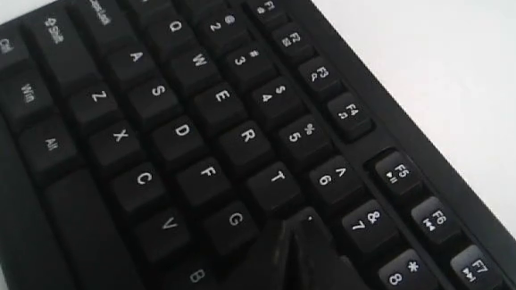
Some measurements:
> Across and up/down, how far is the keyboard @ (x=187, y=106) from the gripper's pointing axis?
It's 3.7 cm left and 3.3 cm up in the gripper's frame.
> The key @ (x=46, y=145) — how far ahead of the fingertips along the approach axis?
4.6 cm.
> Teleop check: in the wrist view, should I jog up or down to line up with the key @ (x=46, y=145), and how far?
Should be 2.2 cm up.
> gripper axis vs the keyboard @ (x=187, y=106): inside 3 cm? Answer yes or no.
no
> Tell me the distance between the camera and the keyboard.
Roughly 16.2 cm from the viewpoint.
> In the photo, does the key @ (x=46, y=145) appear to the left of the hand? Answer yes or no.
yes
